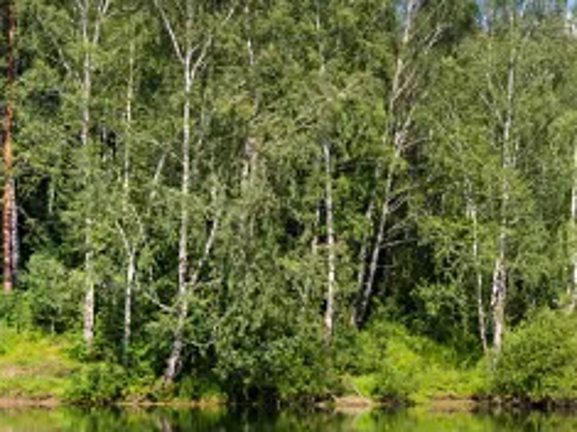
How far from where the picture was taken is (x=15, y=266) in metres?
44.0

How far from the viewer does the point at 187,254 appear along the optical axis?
39.0 m

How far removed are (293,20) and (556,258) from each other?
14637 mm

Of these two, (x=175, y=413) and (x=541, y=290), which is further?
(x=541, y=290)

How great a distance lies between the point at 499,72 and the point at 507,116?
1884mm

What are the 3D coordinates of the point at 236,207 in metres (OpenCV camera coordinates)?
(-1.74, -0.31, 37.31)

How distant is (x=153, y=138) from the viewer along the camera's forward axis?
128 ft

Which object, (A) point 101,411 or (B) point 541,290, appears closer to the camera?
(A) point 101,411

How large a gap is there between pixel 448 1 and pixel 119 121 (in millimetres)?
15842

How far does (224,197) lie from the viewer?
37528mm

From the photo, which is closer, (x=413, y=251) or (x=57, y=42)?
(x=57, y=42)

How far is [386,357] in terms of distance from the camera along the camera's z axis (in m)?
42.6

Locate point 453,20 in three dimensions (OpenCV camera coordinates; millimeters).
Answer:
(7243, -8594, 46381)

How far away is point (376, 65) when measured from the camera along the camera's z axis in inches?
1714

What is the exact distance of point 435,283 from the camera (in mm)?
45349

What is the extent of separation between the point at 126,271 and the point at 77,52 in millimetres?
8079

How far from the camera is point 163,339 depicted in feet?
126

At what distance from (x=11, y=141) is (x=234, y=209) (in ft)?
39.1

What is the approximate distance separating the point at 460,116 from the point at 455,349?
388 inches

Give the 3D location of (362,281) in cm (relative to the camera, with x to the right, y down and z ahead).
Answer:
(325, 284, 4672)

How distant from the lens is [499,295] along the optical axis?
1700 inches
